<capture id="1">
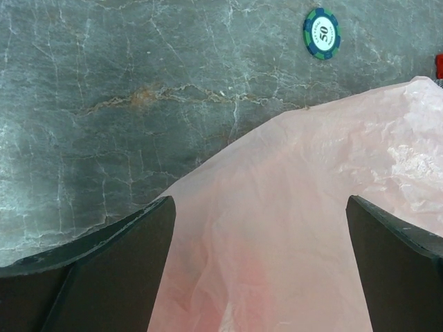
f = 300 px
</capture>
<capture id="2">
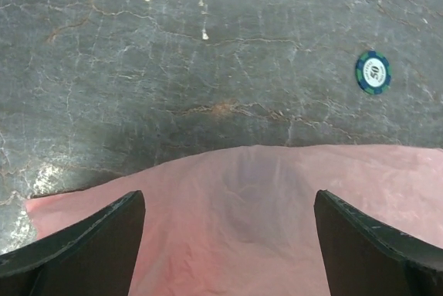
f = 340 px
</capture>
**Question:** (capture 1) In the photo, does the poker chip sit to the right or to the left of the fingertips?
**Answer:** right

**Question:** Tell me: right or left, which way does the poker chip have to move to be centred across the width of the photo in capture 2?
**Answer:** left

